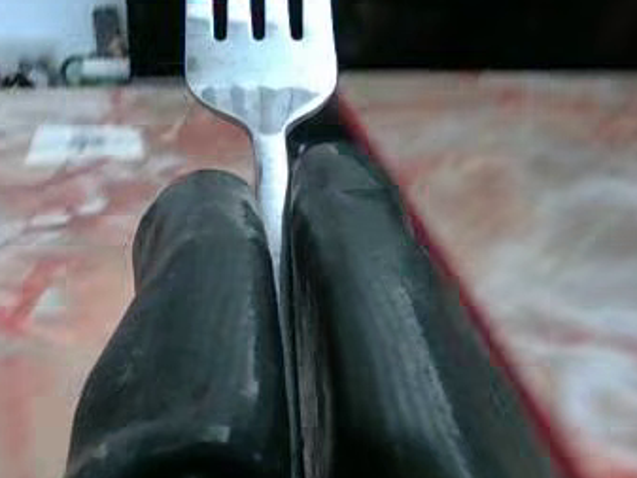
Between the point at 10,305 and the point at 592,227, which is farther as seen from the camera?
the point at 592,227

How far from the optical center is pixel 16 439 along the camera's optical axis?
30.8cm

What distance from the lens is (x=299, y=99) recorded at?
0.378 feet

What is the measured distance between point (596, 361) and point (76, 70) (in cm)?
121.0

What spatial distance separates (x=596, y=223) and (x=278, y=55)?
1.436 ft

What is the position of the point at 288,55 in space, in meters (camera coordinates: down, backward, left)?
(-0.028, -0.117, 0.005)

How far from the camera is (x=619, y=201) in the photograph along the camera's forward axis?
551mm

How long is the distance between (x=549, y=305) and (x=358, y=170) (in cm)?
34.2

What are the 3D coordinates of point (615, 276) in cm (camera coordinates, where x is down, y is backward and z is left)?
(2.2, -44.6, -16.6)

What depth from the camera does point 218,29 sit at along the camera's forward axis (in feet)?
0.388

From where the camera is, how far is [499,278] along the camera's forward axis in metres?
0.441

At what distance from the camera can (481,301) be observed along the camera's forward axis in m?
0.415

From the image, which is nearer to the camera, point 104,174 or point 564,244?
point 564,244

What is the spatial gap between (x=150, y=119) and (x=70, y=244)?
0.280 meters

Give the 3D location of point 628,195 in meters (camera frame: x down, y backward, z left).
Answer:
(-0.030, -0.559, -0.216)

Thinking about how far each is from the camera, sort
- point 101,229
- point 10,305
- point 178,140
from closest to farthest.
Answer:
point 10,305 → point 101,229 → point 178,140

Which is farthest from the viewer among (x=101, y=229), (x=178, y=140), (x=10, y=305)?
(x=178, y=140)

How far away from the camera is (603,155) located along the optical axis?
639 mm

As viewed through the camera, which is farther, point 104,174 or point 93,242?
point 104,174

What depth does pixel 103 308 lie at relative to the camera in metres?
0.408

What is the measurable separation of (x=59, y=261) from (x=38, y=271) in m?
0.015

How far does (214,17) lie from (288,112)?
0.80 inches

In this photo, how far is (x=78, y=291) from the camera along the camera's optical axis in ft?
1.384
